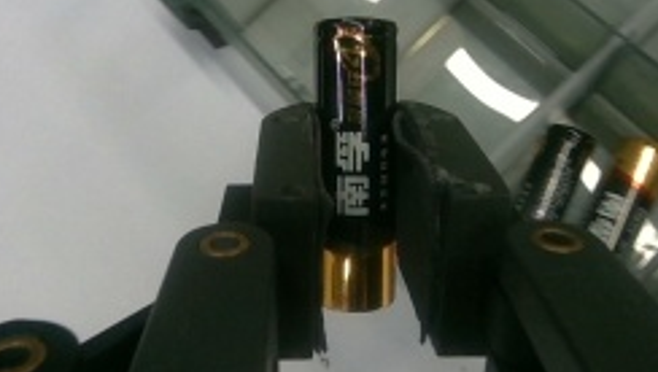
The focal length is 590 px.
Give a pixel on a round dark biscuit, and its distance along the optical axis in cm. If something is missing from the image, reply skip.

skip

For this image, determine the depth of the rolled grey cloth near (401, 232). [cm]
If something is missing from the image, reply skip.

skip

